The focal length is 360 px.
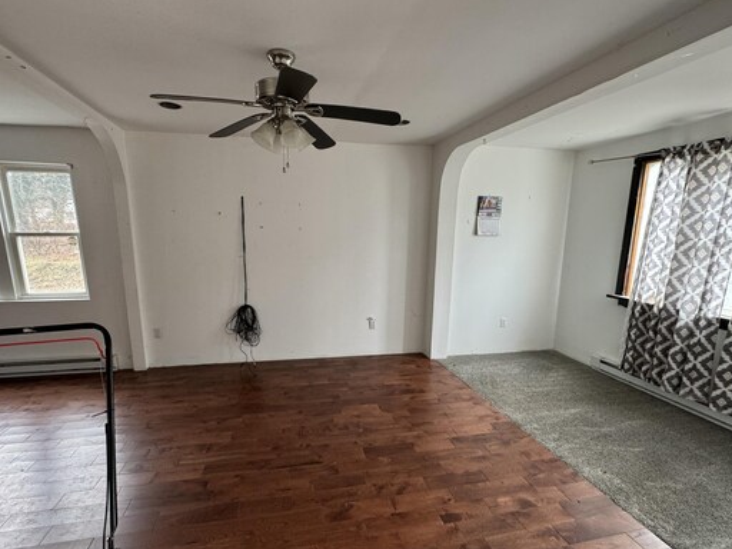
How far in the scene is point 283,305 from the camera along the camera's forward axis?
397cm

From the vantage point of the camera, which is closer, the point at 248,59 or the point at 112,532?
the point at 112,532

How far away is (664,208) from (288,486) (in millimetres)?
3831

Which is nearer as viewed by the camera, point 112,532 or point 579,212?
point 112,532

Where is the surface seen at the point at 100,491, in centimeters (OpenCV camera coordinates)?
(-153, 125, 192)

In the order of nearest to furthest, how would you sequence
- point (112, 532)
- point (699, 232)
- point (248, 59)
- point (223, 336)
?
point (112, 532)
point (248, 59)
point (699, 232)
point (223, 336)

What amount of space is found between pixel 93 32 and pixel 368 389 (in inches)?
119

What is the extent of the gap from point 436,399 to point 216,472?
1.88m

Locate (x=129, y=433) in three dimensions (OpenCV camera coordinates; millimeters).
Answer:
(-1735, 1177, 2485)

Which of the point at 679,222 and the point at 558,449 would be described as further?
the point at 679,222

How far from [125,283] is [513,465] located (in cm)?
380

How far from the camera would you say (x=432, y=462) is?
2274 mm

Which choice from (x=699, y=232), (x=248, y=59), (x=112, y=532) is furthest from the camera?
(x=699, y=232)

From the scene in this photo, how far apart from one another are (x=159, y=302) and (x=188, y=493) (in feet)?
7.64

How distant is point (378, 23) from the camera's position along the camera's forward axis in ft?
5.69

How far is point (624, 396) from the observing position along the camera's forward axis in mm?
3291

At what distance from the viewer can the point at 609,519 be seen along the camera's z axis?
184 cm

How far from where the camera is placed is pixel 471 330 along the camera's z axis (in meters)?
4.37

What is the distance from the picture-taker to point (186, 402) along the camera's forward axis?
2984 mm

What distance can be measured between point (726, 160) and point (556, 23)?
228 centimetres

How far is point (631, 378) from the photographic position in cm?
358

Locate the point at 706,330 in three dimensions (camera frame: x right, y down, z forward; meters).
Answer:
(2.73, 0.47, 2.95)

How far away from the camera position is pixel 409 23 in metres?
1.74
